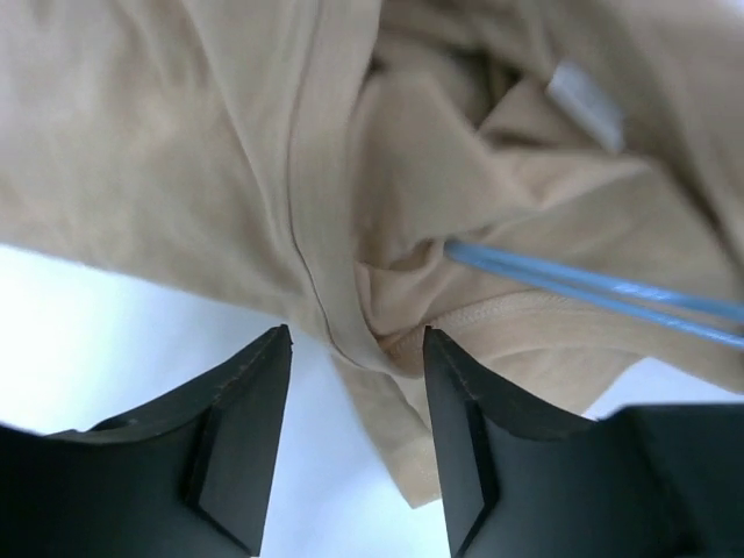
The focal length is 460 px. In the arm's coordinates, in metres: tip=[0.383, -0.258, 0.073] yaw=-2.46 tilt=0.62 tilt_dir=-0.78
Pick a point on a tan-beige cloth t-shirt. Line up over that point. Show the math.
Tan-beige cloth t-shirt: pixel (280, 157)
Going straight down, the gripper lands at: (356, 333)
Offset right in the image ≈ -0.020 m
Offset up in the image ≈ 0.056 m
Image right, in the arm's axes = (cos(yaw), sin(yaw)) = (cos(-2.46), sin(-2.46)) = (-0.777, -0.630)
Image up, in the arm's axes = (-sin(yaw), cos(yaw)) = (0.630, -0.777)
Move = offset right × image right + offset up × image up = -0.020 × (-0.777, -0.630) + 0.056 × (0.630, -0.777) = (0.051, -0.031) m
New position = tip + move = (0.383, -0.258) + (0.051, -0.031) = (0.434, -0.289) m
Distance to move = √(0.051² + (-0.031)²) = 0.060 m
Lined up to begin with (within 0.02 m)? 0.060 ≥ 0.02, so no
